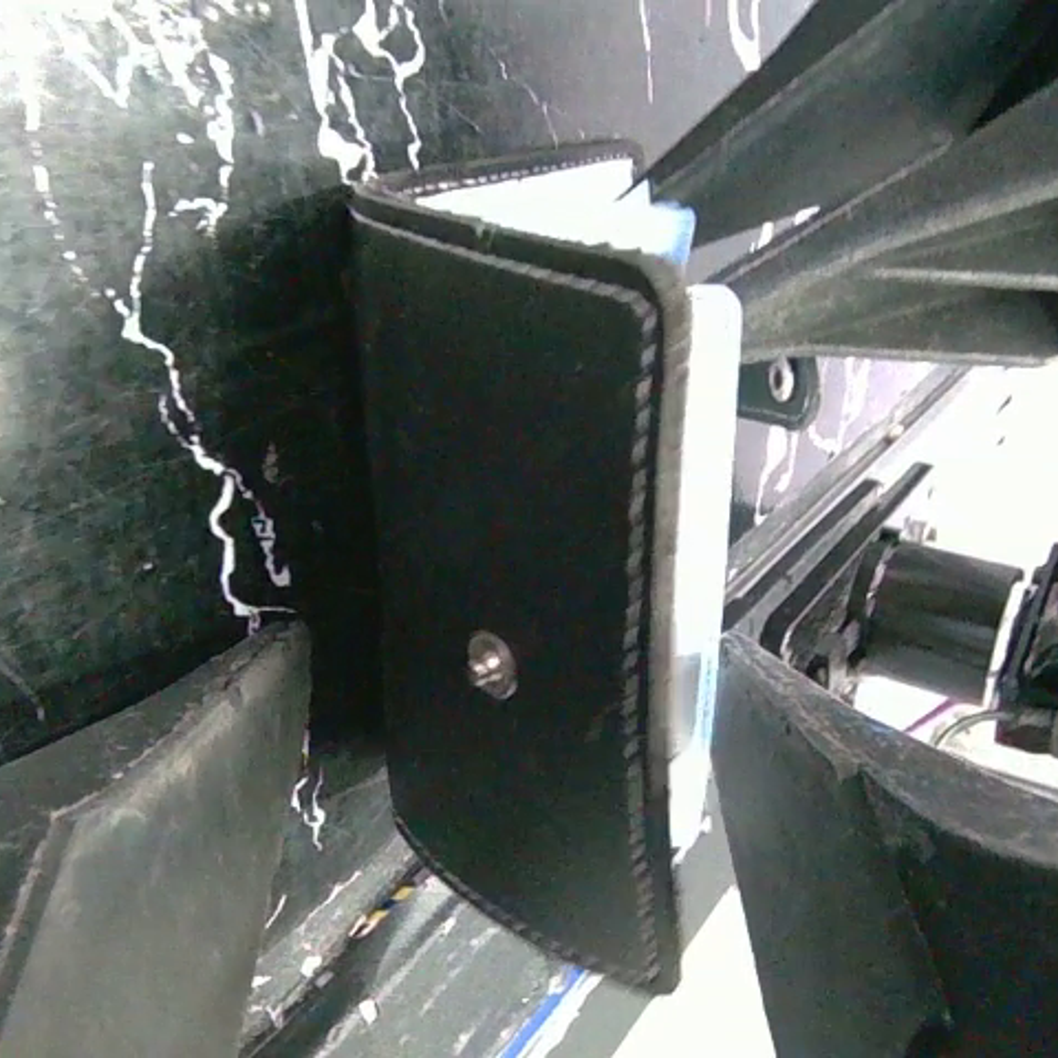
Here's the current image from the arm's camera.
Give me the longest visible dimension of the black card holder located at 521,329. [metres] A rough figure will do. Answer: 0.13
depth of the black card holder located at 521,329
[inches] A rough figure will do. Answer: 4
